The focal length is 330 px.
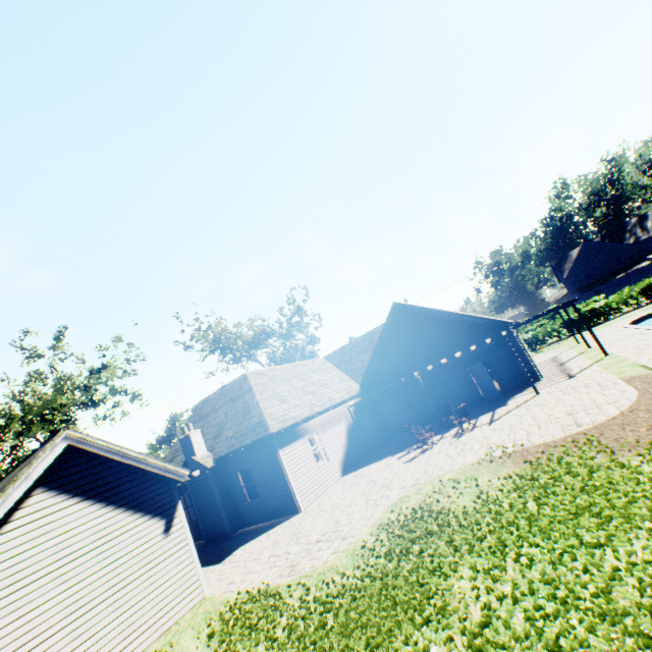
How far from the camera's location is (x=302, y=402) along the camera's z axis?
60.0 ft

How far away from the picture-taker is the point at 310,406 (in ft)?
58.6

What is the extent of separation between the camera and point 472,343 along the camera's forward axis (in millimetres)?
19438

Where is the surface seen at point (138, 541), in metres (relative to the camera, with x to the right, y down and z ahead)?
(-5.14, 5.90, 8.92)

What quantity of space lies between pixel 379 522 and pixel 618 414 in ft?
23.8

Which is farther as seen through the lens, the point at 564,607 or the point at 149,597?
the point at 149,597

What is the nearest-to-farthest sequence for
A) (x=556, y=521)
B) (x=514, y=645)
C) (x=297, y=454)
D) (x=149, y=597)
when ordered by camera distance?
(x=514, y=645)
(x=556, y=521)
(x=149, y=597)
(x=297, y=454)

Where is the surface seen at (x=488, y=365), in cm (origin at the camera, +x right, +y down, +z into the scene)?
(948, 229, 1902)

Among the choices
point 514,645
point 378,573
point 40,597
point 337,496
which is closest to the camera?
point 514,645

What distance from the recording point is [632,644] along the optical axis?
334 cm

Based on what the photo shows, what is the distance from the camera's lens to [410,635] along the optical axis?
185 inches

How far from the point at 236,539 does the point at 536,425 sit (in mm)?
12835

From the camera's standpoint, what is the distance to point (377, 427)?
22031 mm

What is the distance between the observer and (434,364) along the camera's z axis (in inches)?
744

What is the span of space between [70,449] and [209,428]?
11.1 metres

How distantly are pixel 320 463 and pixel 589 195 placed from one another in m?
90.3

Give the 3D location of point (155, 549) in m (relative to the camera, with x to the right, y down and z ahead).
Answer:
(-4.78, 6.27, 9.14)

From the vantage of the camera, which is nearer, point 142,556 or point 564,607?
point 564,607

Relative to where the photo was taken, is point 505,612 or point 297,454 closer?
point 505,612

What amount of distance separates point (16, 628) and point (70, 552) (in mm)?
1379

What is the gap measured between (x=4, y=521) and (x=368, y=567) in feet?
26.6

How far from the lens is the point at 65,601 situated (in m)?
7.38

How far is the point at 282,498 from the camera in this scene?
1428 centimetres
